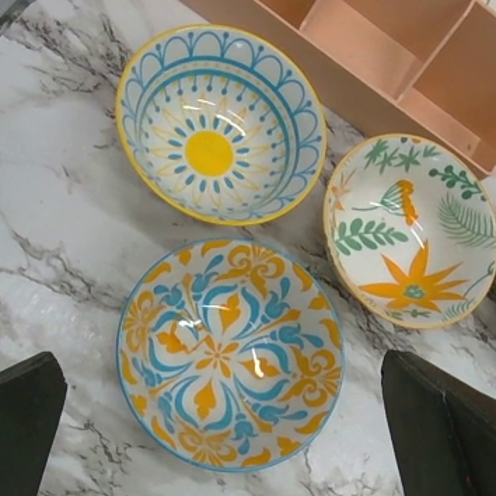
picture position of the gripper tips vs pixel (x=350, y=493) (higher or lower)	higher
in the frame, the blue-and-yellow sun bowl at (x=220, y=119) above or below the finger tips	above
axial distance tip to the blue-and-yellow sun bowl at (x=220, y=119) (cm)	23.2
